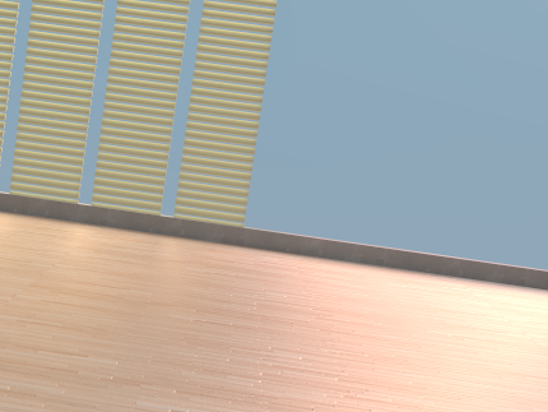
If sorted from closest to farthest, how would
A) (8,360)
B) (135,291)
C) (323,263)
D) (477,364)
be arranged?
(8,360), (477,364), (135,291), (323,263)

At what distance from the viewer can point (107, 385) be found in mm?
3801

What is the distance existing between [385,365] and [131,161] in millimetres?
4076

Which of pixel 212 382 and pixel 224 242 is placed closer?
pixel 212 382

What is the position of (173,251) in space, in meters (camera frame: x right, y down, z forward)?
(-0.68, 0.31, 7.63)

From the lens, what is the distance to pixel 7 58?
845cm

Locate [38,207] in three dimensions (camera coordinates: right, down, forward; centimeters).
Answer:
(-179, 1, 852)

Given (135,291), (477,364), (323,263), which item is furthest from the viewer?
(323,263)

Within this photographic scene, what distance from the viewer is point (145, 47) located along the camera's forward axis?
8.49m

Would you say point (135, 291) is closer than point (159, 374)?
No

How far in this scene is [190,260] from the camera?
730cm

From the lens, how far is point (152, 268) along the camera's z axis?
6.70m

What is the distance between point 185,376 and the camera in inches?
162

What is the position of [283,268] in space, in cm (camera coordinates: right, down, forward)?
(6, 42, 763)

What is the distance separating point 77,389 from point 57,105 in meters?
5.11

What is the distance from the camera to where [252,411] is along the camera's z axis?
3.78 m

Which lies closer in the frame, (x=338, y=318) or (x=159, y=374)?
(x=159, y=374)

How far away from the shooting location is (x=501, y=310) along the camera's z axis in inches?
283

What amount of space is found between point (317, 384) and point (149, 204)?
444cm

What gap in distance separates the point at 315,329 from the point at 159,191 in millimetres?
3310

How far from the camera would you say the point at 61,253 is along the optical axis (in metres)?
6.77

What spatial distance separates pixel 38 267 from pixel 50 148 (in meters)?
2.57

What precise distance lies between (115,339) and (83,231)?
3549 mm
